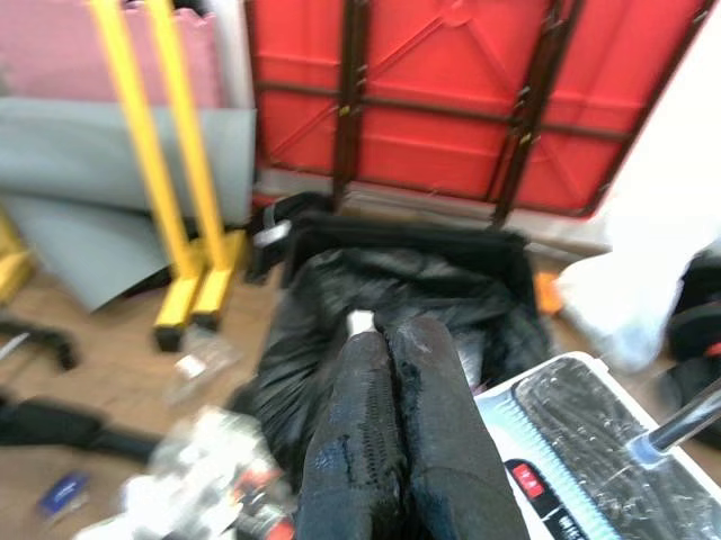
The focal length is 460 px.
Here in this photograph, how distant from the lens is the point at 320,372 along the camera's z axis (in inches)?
28.82

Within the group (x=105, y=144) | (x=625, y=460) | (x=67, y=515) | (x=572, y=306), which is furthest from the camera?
(x=572, y=306)

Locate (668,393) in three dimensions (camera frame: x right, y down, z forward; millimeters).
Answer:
(638, 268, 978)

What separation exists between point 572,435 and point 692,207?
94.2 cm

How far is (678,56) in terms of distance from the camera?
2.806 ft

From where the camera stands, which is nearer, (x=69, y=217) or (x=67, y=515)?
(x=67, y=515)

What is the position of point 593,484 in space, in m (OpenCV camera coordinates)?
(0.223, 0.217, 0.457)

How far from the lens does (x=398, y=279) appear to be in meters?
0.90

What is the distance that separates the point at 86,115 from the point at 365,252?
0.65 metres

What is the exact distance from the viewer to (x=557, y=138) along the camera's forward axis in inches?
39.63

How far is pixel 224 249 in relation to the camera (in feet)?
3.56

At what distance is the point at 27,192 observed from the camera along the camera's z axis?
0.92 metres

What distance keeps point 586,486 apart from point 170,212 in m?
0.87

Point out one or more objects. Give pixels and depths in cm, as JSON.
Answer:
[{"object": "crumpled black plastic bag", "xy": [383, 304], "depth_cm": 90.0}]

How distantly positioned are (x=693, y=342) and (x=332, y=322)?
2.657ft

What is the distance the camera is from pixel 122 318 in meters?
1.05

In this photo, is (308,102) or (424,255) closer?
(424,255)

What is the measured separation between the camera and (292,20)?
0.93m
